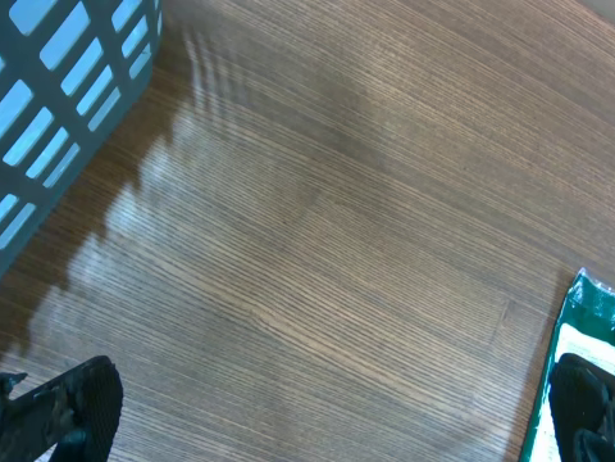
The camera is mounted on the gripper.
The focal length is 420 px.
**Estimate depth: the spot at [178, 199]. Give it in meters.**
approx. 0.275 meters

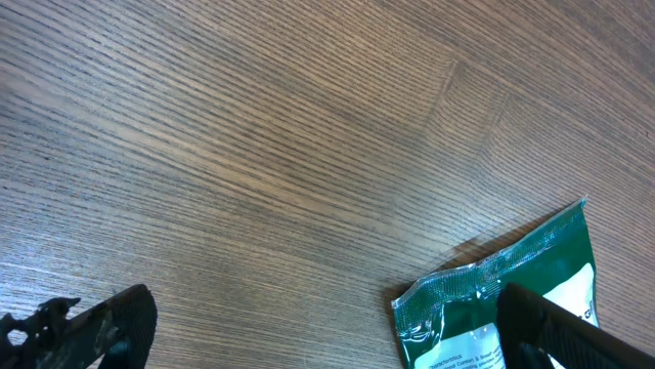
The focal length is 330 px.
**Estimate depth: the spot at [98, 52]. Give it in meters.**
approx. 0.122 meters

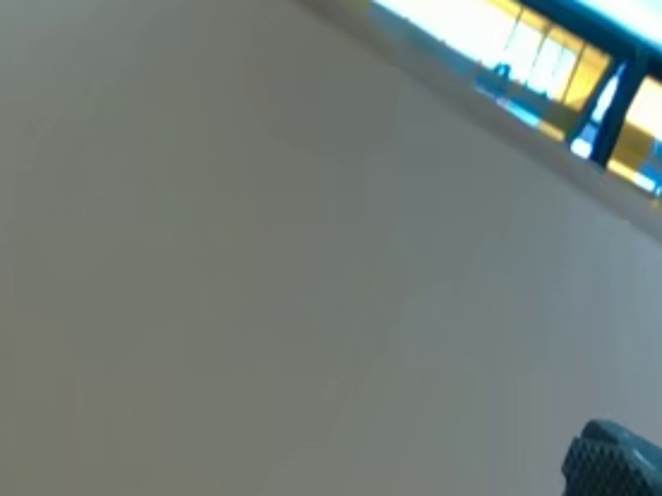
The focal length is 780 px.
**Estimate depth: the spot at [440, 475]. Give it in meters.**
approx. 0.781 meters

